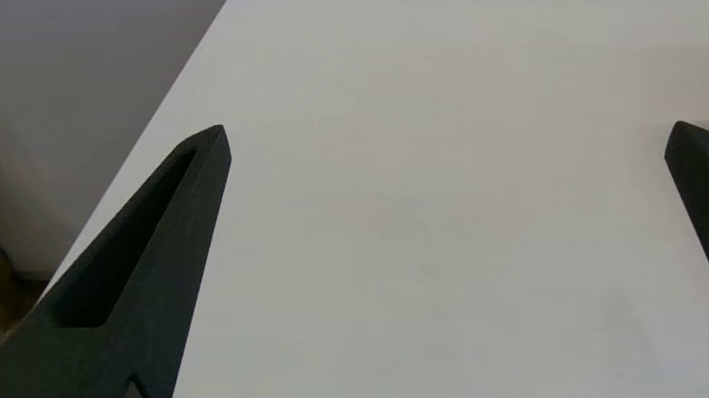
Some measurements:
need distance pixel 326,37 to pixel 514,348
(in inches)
15.2
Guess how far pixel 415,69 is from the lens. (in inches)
21.3
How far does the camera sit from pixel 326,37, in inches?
23.3
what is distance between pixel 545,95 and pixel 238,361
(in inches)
13.3
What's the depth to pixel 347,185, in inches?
16.9
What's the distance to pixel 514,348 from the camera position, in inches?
12.7
